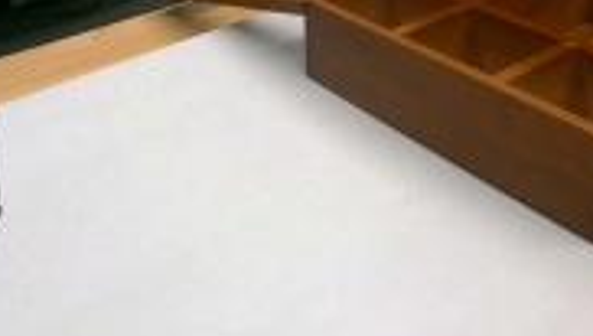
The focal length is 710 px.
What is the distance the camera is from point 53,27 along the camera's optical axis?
1990 millimetres

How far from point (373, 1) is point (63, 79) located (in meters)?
0.21

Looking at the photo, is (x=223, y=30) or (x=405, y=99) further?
(x=223, y=30)

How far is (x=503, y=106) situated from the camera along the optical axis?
309 millimetres

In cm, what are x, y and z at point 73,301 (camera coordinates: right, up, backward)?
(-8.8, -5.2, -28.2)

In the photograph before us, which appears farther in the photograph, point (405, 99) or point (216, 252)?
point (405, 99)

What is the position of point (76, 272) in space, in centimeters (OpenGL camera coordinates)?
(-9.1, -4.3, -29.5)

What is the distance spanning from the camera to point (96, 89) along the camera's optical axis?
42.0 cm

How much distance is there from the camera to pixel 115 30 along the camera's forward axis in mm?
531

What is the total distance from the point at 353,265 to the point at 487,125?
0.09 m

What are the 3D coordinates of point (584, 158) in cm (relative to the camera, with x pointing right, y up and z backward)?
(11.6, 0.4, -28.6)

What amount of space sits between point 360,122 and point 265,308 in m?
0.14

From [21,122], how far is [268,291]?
19.2cm

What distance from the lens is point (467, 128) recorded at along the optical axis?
0.33 metres

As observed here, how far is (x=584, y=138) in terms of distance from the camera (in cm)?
28.3

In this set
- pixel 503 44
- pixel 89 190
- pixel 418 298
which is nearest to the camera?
pixel 418 298

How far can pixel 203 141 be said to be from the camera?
14.66 inches

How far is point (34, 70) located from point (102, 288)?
248 mm

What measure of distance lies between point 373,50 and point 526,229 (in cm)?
11.8

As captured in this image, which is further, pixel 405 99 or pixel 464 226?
pixel 405 99

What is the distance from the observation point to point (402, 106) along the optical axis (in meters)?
0.36

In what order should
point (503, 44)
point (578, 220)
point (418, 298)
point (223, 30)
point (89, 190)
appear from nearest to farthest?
point (418, 298) → point (578, 220) → point (89, 190) → point (503, 44) → point (223, 30)

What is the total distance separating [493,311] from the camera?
0.27 metres
